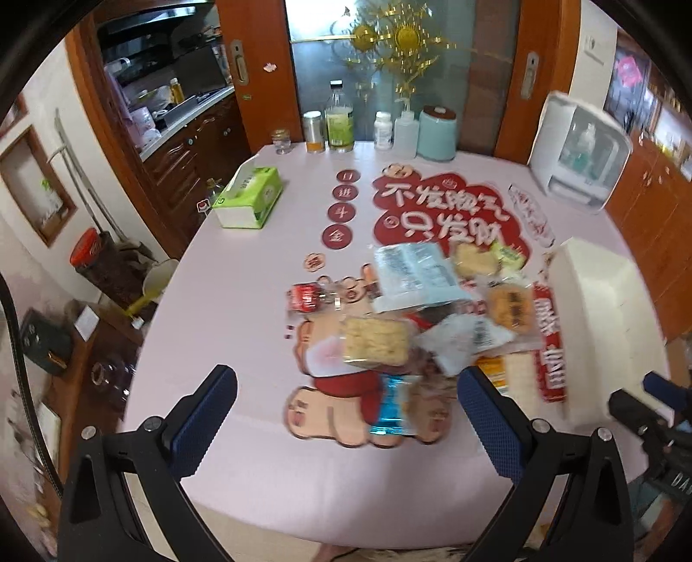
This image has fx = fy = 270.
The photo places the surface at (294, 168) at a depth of 60.5cm.
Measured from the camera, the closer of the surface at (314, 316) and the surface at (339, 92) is the surface at (314, 316).
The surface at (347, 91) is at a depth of 57.6cm.
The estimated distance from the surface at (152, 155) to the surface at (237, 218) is 100.6cm.
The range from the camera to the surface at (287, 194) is 54.5cm.
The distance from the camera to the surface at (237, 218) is 46.6cm.
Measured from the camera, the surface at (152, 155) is 91.3cm away.
